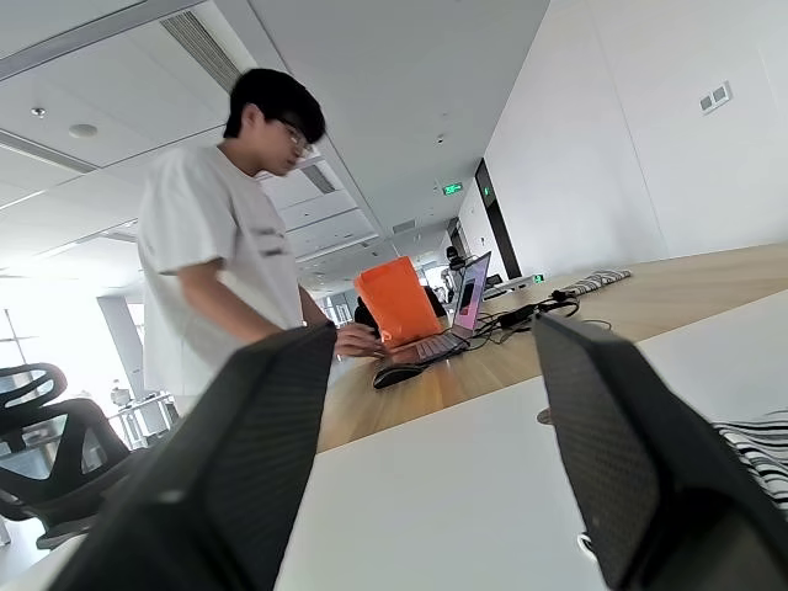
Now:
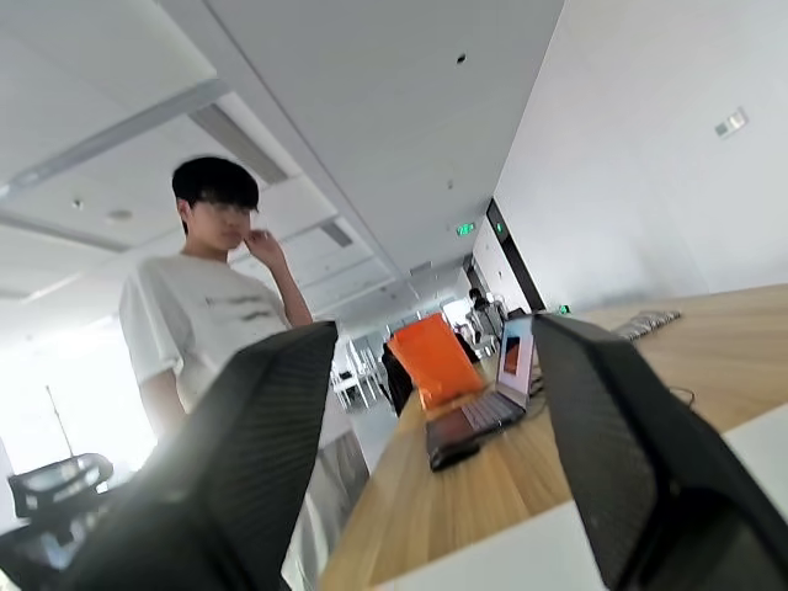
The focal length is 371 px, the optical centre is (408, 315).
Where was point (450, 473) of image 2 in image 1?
[389, 389]
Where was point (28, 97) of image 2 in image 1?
out of view
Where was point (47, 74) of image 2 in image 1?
out of view
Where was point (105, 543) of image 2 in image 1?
on the gripper
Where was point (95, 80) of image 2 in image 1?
out of view
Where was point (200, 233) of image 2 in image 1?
moved
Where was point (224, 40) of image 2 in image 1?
out of view
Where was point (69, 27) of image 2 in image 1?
out of view
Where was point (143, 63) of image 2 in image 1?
out of view
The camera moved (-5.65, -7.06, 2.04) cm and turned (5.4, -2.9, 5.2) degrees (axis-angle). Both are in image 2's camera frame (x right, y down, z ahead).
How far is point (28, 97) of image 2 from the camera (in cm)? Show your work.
Same point in image 1: out of view, so can't triangulate
Estimated depth ≈ 133.7 cm
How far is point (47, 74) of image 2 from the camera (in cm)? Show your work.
Same point in image 1: out of view, so can't triangulate
Estimated depth ≈ 129.4 cm
